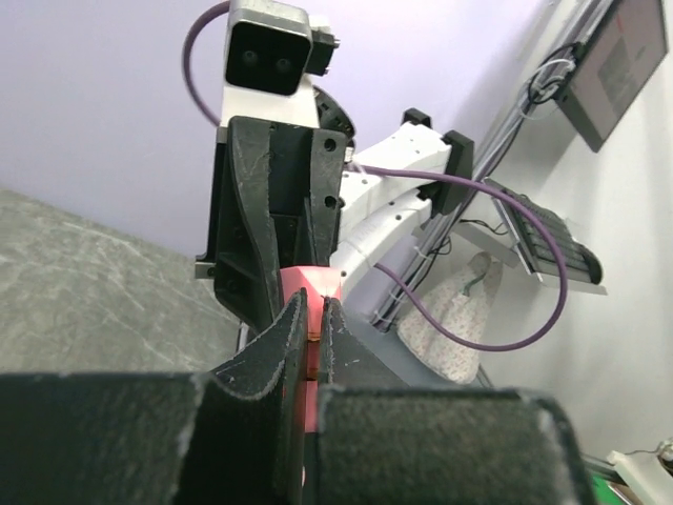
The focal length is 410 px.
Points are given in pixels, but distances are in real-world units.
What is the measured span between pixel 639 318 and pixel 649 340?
0.326 ft

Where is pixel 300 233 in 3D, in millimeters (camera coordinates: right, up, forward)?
(-20, 12, 232)

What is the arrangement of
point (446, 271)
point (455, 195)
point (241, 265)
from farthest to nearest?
point (446, 271)
point (455, 195)
point (241, 265)

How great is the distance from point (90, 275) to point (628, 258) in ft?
3.91

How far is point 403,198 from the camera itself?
0.52m

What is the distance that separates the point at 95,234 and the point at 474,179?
0.66 metres

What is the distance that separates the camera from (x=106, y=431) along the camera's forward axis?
1.22 inches

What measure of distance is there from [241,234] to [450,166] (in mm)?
333

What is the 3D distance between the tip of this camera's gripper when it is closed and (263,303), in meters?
0.05

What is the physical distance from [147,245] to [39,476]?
75.3 cm

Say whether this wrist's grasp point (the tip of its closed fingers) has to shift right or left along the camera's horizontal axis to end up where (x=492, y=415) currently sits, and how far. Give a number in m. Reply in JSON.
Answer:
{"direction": "right", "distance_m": 0.018}

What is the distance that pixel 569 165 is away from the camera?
90.5cm

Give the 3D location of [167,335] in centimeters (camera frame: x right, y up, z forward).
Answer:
(-22.6, -10.8, 55.5)

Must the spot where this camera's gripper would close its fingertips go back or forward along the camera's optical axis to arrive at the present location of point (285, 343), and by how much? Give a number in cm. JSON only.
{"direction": "back", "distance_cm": 5.3}

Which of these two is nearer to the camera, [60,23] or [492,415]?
[492,415]

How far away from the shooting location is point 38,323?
467mm

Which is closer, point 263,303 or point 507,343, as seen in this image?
point 263,303

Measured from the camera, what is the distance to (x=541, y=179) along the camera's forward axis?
2.986ft

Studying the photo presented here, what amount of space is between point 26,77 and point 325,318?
2.427 ft

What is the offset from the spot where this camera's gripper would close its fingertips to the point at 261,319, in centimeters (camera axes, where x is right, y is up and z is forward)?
(-2.8, -1.2, 4.2)

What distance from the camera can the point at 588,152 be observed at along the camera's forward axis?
89.5 cm

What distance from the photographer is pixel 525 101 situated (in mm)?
701

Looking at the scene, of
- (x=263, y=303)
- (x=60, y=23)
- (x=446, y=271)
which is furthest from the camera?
(x=446, y=271)

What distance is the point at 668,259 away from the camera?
1053 mm

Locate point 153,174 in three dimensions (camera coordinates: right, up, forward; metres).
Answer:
(-0.313, 0.139, 0.703)

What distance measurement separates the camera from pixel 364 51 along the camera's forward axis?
27.03 inches

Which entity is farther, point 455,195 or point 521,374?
point 521,374
